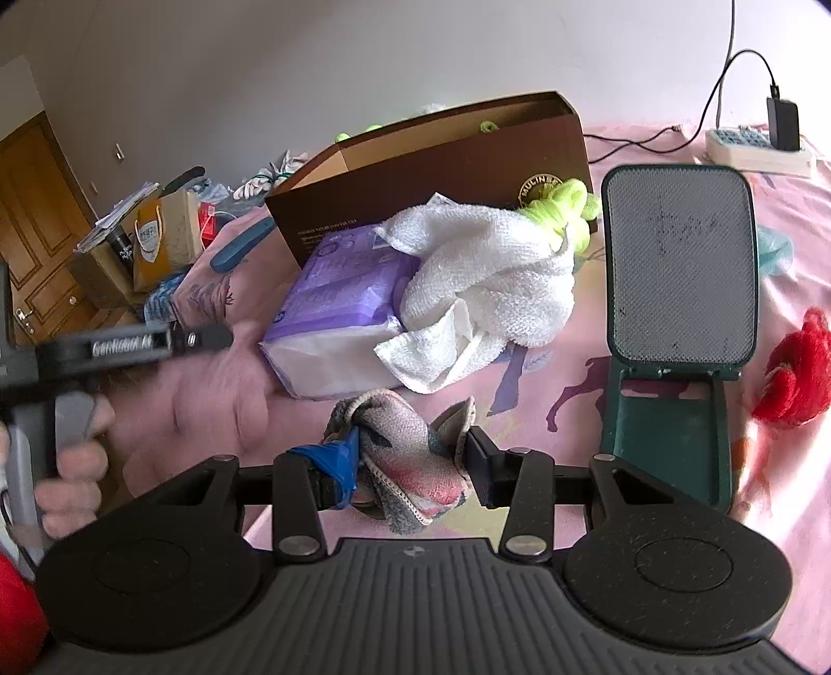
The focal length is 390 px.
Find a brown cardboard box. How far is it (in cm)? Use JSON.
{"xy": [367, 176], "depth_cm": 31.9}
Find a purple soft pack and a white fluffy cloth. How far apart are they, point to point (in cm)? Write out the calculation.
Purple soft pack: pixel (338, 310), depth ≈ 23.4 cm
White fluffy cloth: pixel (492, 282), depth ≈ 21.8 cm
Gap in the image plane ≈ 9.2 cm
Depth gap = 23.4 - 21.8 = 1.6 cm
Total distance = √(gap in the image plane² + depth gap²) = √(9.2² + 1.6²) = 9.3 cm
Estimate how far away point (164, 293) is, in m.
0.750
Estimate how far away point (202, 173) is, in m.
0.968
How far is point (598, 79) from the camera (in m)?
0.518
